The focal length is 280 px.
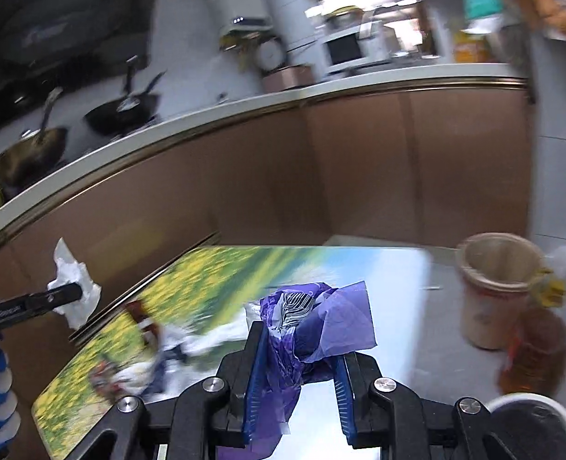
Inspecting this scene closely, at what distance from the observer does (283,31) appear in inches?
62.19

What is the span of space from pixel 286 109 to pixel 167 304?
0.907m

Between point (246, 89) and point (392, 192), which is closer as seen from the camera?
point (392, 192)

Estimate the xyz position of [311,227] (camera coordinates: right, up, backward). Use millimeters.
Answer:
(130, 13, -1290)

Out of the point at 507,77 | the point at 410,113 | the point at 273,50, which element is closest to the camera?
the point at 507,77

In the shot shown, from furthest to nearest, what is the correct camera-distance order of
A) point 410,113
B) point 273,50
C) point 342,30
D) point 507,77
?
point 273,50 → point 342,30 → point 410,113 → point 507,77

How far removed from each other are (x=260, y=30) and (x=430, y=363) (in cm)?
191.9

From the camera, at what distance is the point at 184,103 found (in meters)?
1.362

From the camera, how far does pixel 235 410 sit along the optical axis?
0.220 ft

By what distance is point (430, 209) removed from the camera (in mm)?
1018

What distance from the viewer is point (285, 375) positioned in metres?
0.106

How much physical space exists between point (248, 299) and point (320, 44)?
1654mm

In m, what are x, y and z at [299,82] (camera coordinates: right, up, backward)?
(0.081, 0.833, -1.451)

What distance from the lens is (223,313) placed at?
451 mm

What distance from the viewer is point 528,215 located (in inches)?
29.21

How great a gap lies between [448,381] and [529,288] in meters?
0.346

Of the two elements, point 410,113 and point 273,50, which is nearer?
point 410,113

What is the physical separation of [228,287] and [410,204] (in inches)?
33.49

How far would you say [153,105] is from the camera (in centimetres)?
92.4

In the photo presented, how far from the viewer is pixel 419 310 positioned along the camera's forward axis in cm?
32.9

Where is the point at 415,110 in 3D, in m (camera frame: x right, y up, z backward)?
(0.463, 0.441, -0.878)

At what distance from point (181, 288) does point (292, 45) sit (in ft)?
5.611

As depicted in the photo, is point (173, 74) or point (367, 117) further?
point (173, 74)
